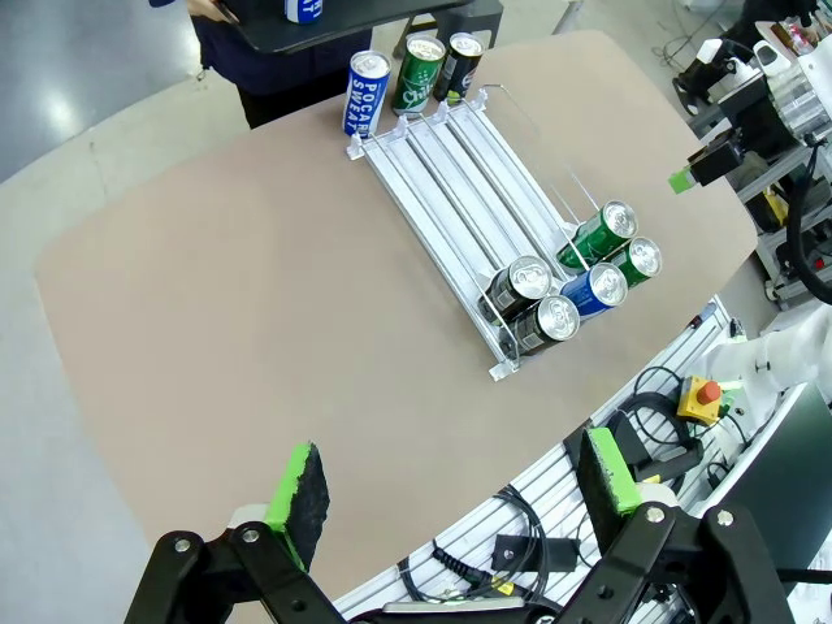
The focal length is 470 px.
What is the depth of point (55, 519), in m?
1.067
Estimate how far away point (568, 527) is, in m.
0.712
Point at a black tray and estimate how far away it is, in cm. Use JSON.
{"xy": [264, 26], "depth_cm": 54.9}
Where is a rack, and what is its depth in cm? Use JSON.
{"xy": [475, 204], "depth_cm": 64.9}
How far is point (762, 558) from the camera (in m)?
0.074
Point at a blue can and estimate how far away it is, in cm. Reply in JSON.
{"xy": [596, 291], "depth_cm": 49.7}
